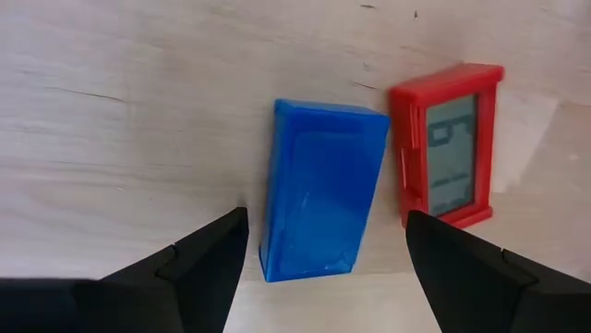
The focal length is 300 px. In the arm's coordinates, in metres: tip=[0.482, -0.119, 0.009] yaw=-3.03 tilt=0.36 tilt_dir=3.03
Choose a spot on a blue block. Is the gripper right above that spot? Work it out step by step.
Blue block: at (318, 189)
Going straight down, the gripper lands at: (325, 221)
Error right in the picture ≈ -0.006 m
Error up in the picture ≈ 0.018 m
Picture right, in the arm's axes = (cos(yaw), sin(yaw)) = (cos(-3.03), sin(-3.03)) = (-0.994, -0.111)
Picture up, in the arm's axes = (-sin(yaw), cos(yaw)) = (0.111, -0.994)
Move = error right * picture right + error up * picture up = -0.006 * (-0.994, -0.111) + 0.018 * (0.111, -0.994) = (0.008, -0.017) m
Goal = tip + move = (0.482, -0.119) + (0.008, -0.017) = (0.490, -0.136) m
Distance to move = sqrt(0.008^2 + (-0.017)^2) = 0.019 m
Lined up (within 0.02 m)? 0.019 < 0.02, so yes
